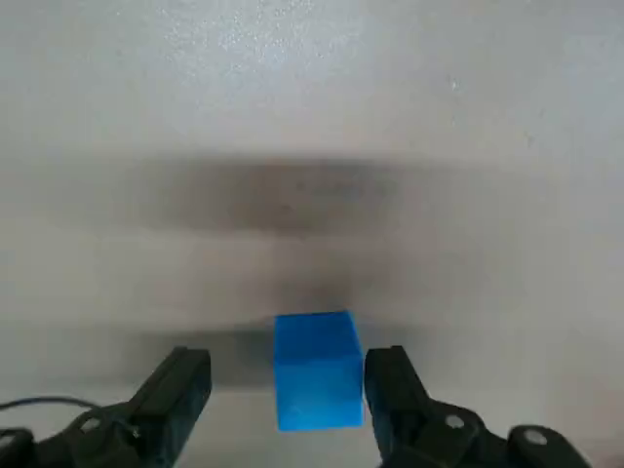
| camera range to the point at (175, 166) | 14.9 cm |
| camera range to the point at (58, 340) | 17.0 cm |
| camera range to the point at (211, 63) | 13.8 cm |
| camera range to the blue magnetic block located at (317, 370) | 14.2 cm |
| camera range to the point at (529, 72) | 14.7 cm |
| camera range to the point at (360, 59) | 14.1 cm |
